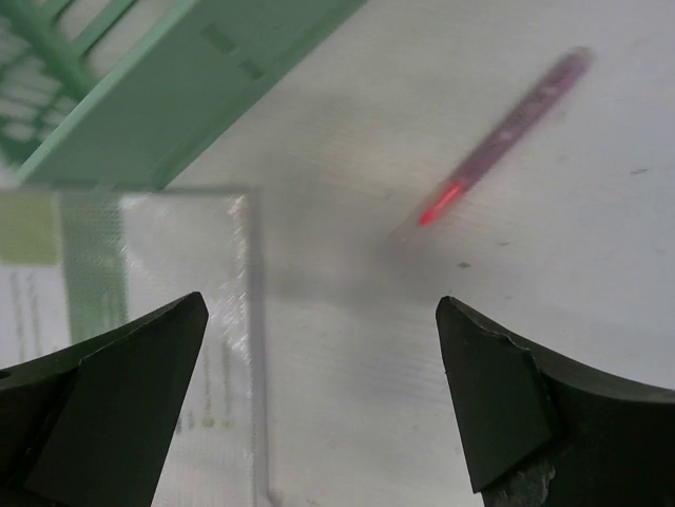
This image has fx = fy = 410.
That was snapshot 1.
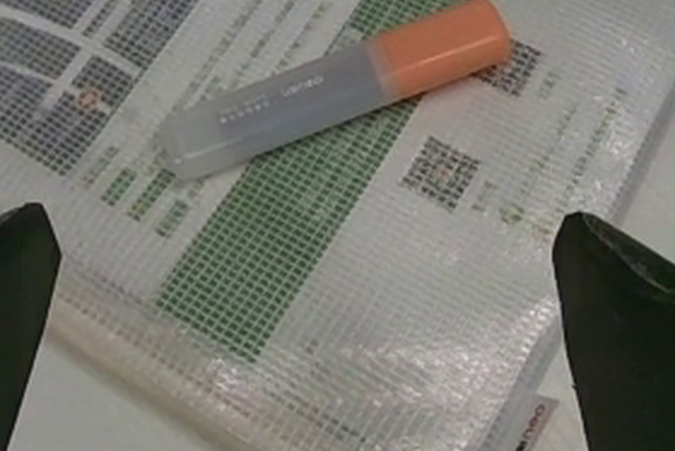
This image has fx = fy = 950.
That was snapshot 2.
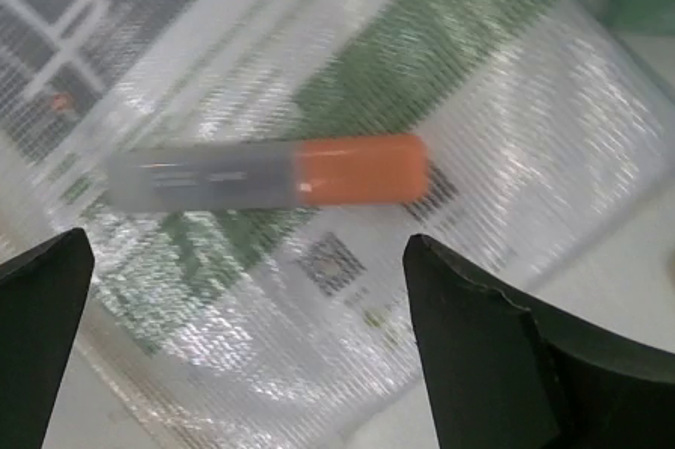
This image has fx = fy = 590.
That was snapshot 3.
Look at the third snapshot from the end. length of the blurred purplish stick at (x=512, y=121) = 12cm.
